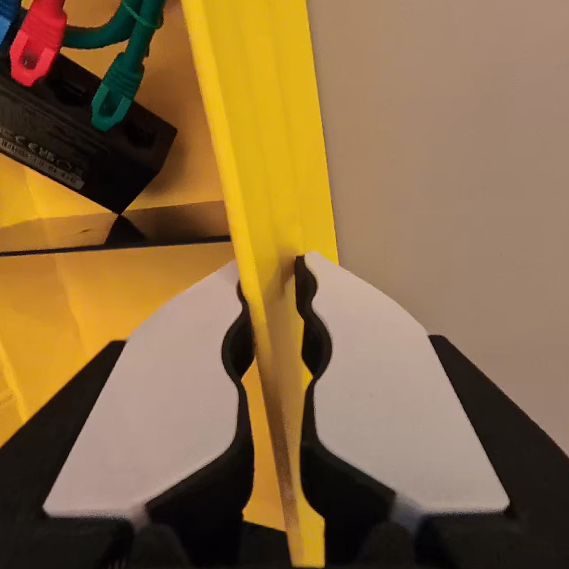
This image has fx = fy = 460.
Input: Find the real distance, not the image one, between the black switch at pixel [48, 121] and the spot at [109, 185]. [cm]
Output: roughly 3.2 centimeters
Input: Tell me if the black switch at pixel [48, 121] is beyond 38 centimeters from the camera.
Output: nope
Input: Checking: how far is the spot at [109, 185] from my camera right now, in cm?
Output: roughly 19.4 centimeters
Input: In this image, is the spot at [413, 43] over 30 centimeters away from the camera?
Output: nope
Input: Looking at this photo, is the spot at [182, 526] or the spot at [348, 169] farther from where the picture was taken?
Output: the spot at [348, 169]
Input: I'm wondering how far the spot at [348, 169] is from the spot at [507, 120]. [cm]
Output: roughly 6.0 centimeters
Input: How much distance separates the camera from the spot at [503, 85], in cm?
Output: roughly 15.9 centimeters
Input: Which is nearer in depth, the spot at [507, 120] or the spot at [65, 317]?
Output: the spot at [507, 120]
